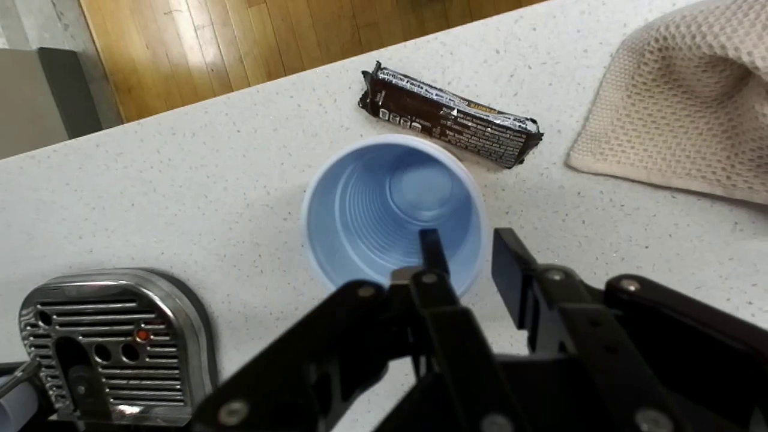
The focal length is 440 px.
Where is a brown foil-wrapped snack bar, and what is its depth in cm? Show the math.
Position in the image: (500, 135)
Endpoints: (367, 87), (532, 148)
Size in pixels = √((532 - 367)² + (148 - 87)²) = 176 px
Physical size ≈ 11.9 cm
Depth = focal length · physical size / size in pixels = 440 · 11.9 / 176 = 29.8 cm
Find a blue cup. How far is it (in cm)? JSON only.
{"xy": [393, 189], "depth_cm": 32.3}
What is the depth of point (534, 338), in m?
0.130
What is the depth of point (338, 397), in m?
0.106
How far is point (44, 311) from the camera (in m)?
0.413
